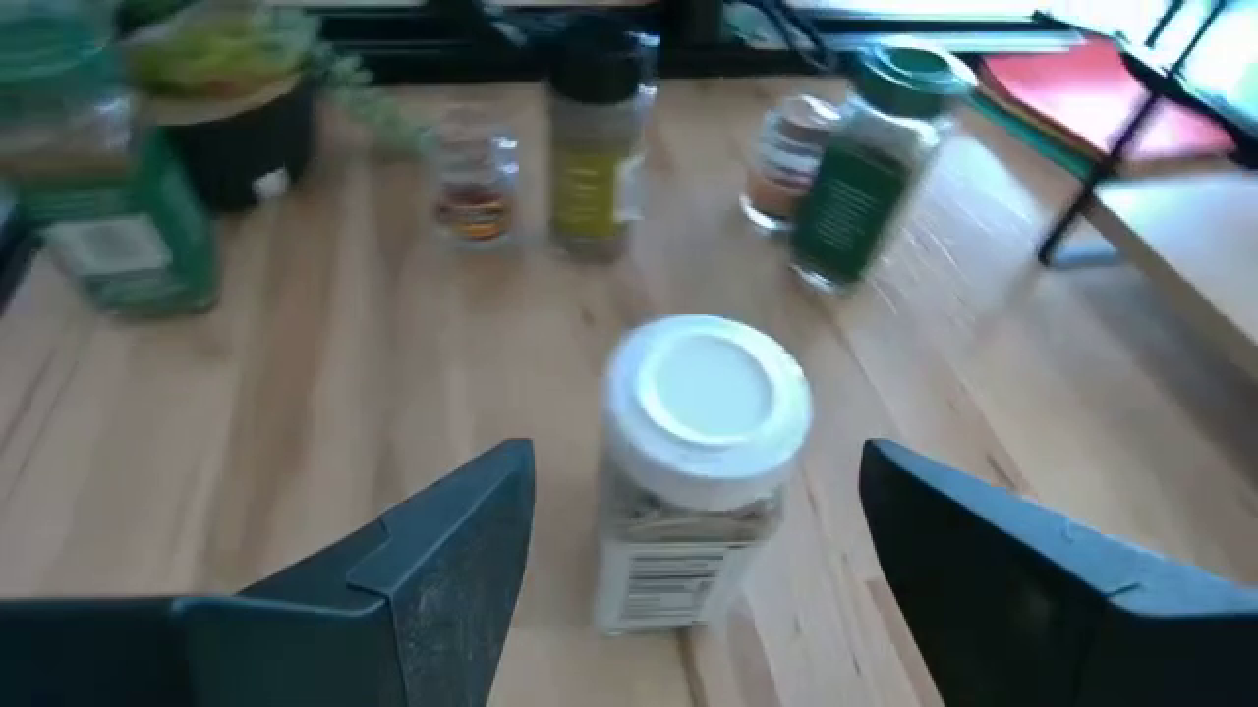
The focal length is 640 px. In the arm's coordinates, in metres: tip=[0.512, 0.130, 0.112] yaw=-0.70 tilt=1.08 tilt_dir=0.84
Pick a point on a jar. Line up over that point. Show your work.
Jar: at (698, 462)
Going straight down, the gripper lands at: (648, 669)
Error right in the image ~ 0.002 m
Error up in the image ~ 0.010 m
Image right, in the arm's axes = (cos(yaw), sin(yaw)) = (cos(-0.70), sin(-0.70)) = (0.765, -0.644)
Image up, in the arm's axes = (-sin(yaw), cos(yaw)) = (0.644, 0.765)
Move = error right * image right + error up * image up = 0.002 * (0.765, -0.644) + 0.010 * (0.644, 0.765) = (0.008, 0.006) m
Goal = tip + move = (0.512, 0.130) + (0.008, 0.006) = (0.520, 0.136) m
Length of the move = sqrt(0.008**2 + 0.006**2) = 0.010 m
Lined up before the move (within 0.02 m)? 0.010 < 0.02, so yes
